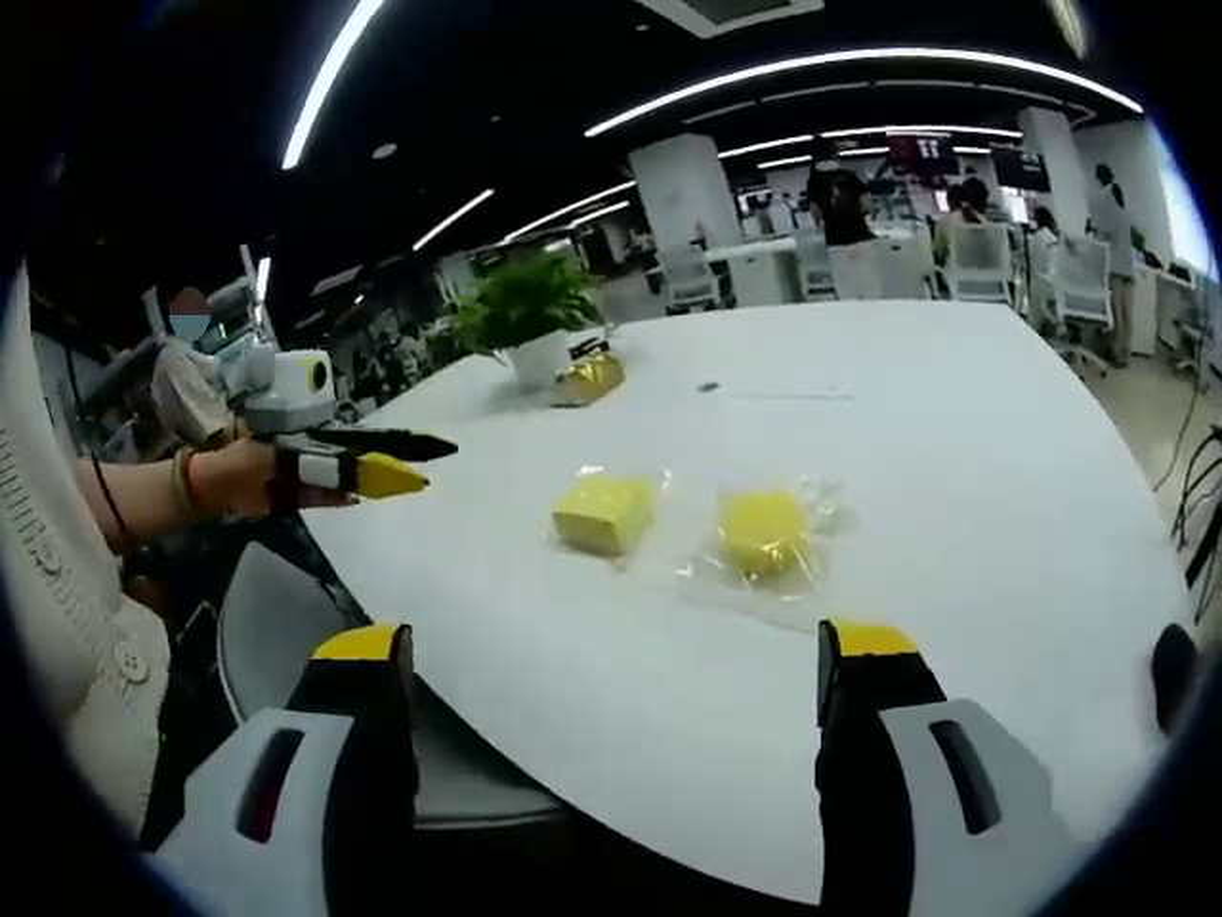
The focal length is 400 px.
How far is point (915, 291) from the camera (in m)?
2.239
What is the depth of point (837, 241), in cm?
225.4
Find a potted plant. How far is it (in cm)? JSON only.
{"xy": [524, 310], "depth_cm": 84.8}
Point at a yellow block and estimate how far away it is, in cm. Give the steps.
Pixel: (604, 514)
Edges: (555, 508), (651, 521)
Span in pixels = sqrt((651 - 555)^2 + (521 - 508)^2) = 97 px
True span ≈ 10.2 cm
Distance from the camera = focal length * true span / span in pixels = 400 * 10.2 / 97 = 42.1 cm
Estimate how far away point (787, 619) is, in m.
0.265
